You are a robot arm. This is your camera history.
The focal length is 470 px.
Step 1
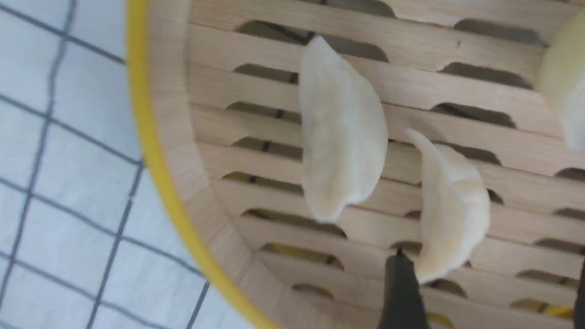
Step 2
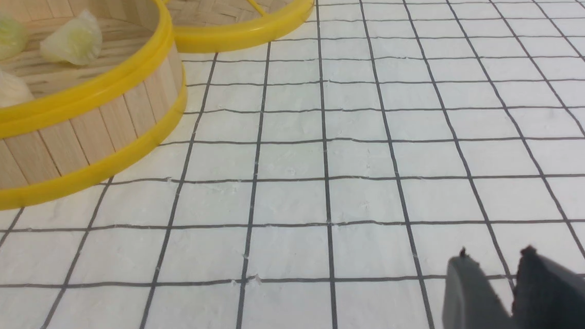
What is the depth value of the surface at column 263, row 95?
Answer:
38.3 cm
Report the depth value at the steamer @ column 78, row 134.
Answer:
29.1 cm
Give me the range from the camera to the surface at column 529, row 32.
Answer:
44.6 cm
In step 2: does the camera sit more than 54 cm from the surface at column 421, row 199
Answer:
no
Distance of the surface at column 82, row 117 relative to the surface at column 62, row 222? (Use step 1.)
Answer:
5.6 cm
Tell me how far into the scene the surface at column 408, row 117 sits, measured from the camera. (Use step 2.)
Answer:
35.3 cm
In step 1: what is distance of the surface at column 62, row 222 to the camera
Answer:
23.4 cm
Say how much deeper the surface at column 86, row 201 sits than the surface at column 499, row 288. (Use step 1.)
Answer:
4.7 cm
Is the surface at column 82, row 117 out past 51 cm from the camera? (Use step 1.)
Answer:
no
